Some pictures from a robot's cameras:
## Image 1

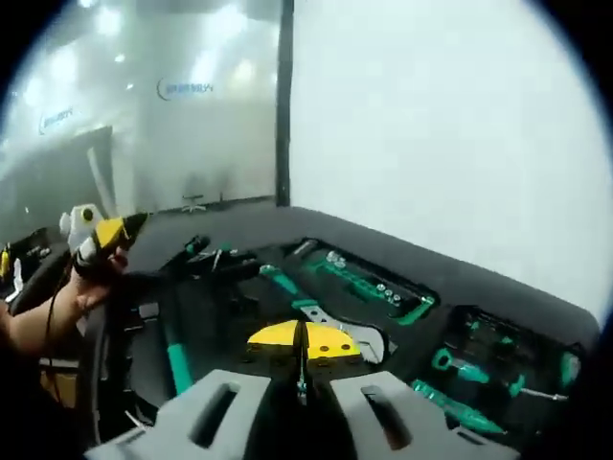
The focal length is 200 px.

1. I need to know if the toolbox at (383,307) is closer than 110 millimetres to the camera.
no
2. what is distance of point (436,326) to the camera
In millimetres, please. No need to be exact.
155
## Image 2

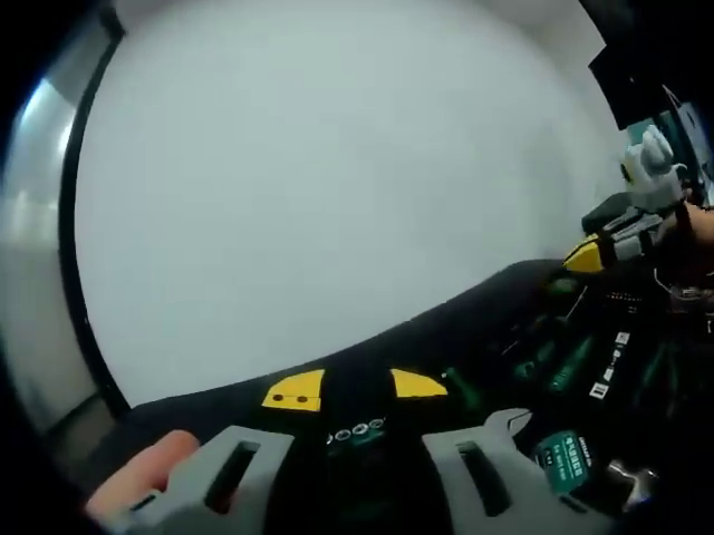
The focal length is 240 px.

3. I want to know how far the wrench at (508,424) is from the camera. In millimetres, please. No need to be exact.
126
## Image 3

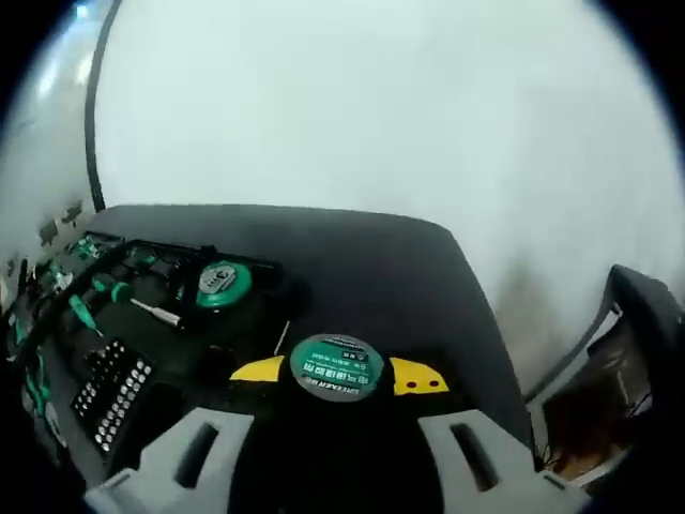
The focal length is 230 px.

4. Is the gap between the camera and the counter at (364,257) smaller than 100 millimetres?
no
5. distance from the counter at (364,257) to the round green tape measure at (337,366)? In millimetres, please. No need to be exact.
177
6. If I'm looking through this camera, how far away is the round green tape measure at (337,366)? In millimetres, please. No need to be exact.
89
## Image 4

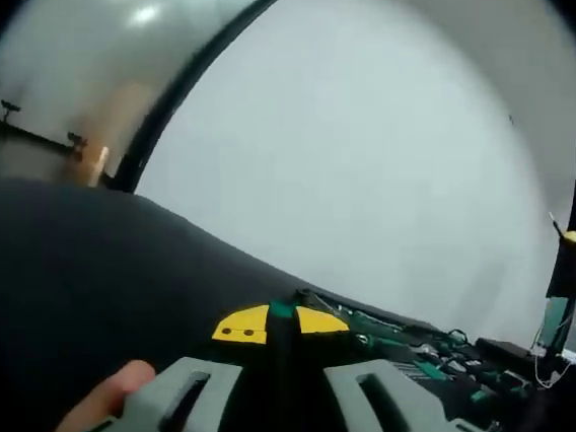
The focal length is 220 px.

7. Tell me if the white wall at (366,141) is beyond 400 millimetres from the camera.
yes
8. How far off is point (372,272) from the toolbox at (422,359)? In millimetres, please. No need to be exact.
447
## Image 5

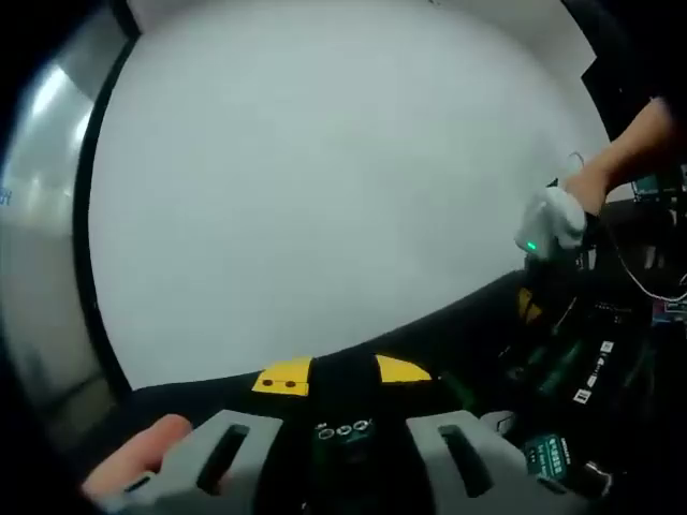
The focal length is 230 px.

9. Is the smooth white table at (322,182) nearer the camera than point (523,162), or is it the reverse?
smooth white table at (322,182)
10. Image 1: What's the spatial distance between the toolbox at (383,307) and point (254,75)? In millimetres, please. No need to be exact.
959
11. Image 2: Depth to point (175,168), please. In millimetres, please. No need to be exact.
357
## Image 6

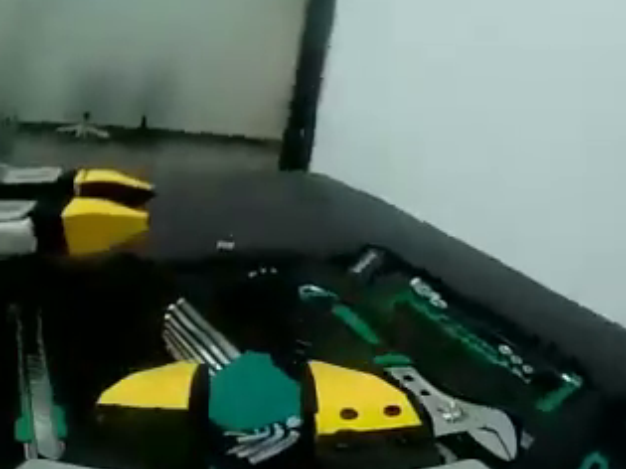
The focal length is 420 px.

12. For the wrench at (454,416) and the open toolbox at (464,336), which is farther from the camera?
open toolbox
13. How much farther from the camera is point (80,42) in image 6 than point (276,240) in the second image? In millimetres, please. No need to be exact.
198
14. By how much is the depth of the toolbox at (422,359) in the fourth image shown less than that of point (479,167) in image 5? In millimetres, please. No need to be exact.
365
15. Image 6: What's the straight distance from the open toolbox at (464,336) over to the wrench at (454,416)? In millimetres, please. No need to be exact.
96
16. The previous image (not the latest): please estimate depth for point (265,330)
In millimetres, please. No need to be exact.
438
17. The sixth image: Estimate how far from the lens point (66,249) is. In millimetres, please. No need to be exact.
206
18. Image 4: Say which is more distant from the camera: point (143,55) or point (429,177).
point (429,177)
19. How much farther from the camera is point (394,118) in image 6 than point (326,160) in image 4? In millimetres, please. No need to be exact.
140
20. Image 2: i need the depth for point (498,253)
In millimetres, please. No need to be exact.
591
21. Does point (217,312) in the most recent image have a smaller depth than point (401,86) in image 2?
yes
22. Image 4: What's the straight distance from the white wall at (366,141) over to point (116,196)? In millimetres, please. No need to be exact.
696
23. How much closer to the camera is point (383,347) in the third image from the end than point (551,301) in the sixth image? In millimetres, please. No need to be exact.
240
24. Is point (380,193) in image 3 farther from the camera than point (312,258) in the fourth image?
no
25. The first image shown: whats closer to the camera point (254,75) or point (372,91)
point (372,91)
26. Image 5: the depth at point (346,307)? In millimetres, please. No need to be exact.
477
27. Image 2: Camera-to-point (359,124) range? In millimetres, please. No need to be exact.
469
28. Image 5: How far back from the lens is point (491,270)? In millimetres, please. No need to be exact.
568
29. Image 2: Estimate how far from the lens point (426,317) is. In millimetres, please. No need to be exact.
481
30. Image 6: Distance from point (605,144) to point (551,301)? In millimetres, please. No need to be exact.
207
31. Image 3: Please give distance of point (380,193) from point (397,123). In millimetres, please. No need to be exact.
127
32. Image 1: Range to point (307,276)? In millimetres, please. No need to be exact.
261
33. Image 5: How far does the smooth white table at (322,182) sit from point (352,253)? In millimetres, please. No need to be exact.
165
